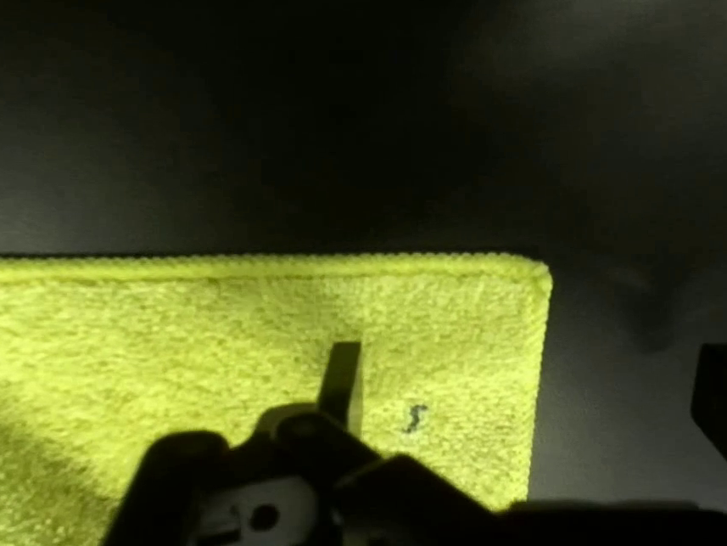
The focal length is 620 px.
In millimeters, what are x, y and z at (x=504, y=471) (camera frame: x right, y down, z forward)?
(40, 57, 175)

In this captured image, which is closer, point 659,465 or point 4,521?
point 4,521

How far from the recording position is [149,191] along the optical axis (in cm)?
15.4

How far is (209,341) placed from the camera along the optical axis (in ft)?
0.531

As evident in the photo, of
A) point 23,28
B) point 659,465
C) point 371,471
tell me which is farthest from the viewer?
point 659,465

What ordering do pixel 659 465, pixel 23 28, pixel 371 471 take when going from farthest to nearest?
pixel 659 465 → pixel 23 28 → pixel 371 471

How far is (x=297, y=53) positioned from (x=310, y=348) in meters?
0.073

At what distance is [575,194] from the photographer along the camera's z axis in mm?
157

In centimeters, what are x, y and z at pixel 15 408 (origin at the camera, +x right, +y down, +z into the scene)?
(-8.7, 3.4, 16.4)

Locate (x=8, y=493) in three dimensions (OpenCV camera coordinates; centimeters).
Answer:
(-8.5, 5.3, 15.8)

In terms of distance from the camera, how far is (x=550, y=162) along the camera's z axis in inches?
6.09

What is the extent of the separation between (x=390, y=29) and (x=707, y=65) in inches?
3.12

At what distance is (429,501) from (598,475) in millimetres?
113

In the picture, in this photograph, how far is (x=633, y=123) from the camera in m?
0.153

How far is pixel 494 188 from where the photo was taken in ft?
0.512

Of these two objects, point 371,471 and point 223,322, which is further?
point 223,322

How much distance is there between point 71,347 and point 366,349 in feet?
0.239

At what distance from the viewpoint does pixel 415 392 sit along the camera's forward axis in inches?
6.59

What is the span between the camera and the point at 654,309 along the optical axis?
166 millimetres

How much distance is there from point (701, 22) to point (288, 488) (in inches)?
5.62

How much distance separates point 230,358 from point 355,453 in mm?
66

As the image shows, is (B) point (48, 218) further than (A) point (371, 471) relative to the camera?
Yes

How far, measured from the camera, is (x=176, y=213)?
0.156 meters
